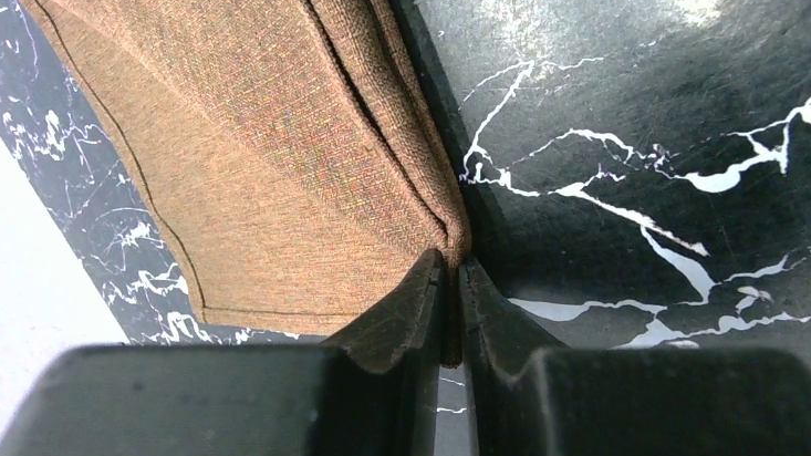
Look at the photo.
From the hand's current position, the brown woven cloth napkin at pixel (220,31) is to the left.
